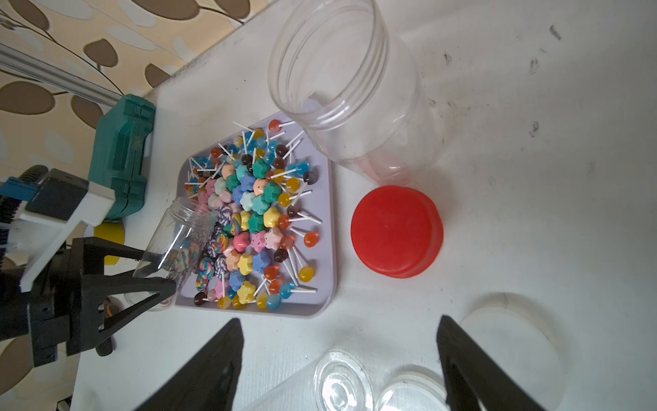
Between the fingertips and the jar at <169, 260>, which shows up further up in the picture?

the jar at <169, 260>

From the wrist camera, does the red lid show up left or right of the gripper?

right

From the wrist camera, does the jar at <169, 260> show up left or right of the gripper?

left

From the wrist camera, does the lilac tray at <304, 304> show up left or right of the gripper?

left

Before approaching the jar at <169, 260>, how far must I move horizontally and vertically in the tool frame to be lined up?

left by 21.0 cm, down by 10.5 cm

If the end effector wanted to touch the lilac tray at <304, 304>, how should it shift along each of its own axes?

left by 3.1 cm, down by 10.4 cm, forward by 10.3 cm

